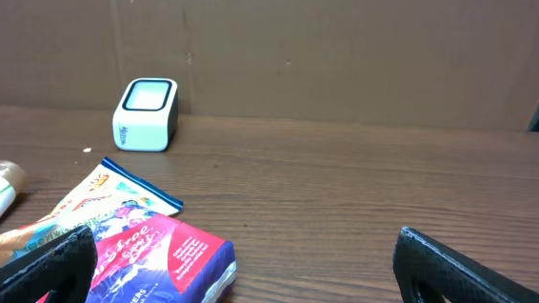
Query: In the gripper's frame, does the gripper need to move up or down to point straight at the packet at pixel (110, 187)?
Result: down
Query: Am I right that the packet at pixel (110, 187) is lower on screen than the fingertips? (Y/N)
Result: N
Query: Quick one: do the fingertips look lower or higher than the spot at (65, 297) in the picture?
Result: higher
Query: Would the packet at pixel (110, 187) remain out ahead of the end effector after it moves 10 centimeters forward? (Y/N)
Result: Y
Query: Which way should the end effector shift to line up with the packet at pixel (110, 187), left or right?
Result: left
